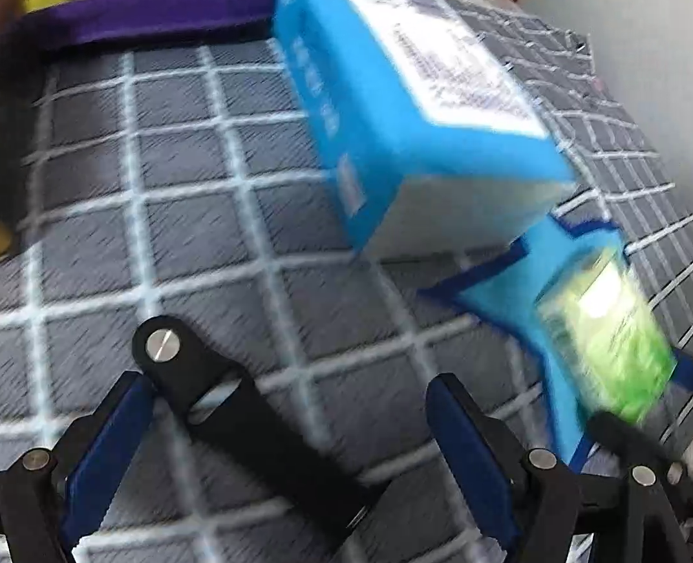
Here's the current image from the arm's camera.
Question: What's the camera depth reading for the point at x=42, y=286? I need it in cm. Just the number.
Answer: 10.8

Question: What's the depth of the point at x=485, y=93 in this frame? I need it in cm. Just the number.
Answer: 13.3

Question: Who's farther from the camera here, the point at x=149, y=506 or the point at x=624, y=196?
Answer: point at x=624, y=196

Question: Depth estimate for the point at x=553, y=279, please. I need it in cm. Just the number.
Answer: 17.8

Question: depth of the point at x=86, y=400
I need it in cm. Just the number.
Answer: 9.9

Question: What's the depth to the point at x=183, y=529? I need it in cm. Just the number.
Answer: 9.3

